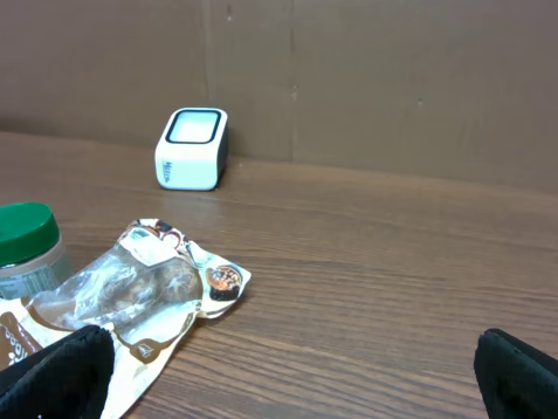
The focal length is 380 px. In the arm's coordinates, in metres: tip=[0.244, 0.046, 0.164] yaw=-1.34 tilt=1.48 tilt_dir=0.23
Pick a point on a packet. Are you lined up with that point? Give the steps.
Packet: at (157, 283)
Where the gripper would land if it went straight down: below the image
Offset right in the image ≈ -0.119 m
Offset up in the image ≈ 0.185 m
Image right, in the arm's axes = (cos(yaw), sin(yaw)) = (cos(-1.34), sin(-1.34)) = (0.229, -0.973)
Image up, in the arm's axes = (-sin(yaw), cos(yaw)) = (0.973, 0.229)
Move = offset right * image right + offset up * image up = -0.119 * (0.229, -0.973) + 0.185 * (0.973, 0.229) = (0.153, 0.158) m
Goal = tip + move = (0.244, 0.046) + (0.153, 0.158) = (0.397, 0.204) m
Distance to move = sqrt(0.153^2 + 0.158^2) = 0.220 m
Lined up (within 0.02 m)? 0.220 >= 0.02, so no
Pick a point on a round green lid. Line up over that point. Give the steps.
Round green lid: at (12, 233)
Where the gripper would land if it went straight down: below the image
Offset right in the image ≈ -0.227 m
Offset up in the image ≈ 0.183 m
Image right, in the arm's axes = (cos(yaw), sin(yaw)) = (cos(-1.34), sin(-1.34)) = (0.229, -0.973)
Image up, in the arm's axes = (-sin(yaw), cos(yaw)) = (0.973, 0.229)
Move = offset right * image right + offset up * image up = -0.227 * (0.229, -0.973) + 0.183 * (0.973, 0.229) = (0.126, 0.263) m
Goal = tip + move = (0.244, 0.046) + (0.126, 0.263) = (0.370, 0.309) m
Distance to move = sqrt(0.126^2 + 0.263^2) = 0.292 m
Lined up to begin with (within 0.02 m)? 0.292 >= 0.02, so no
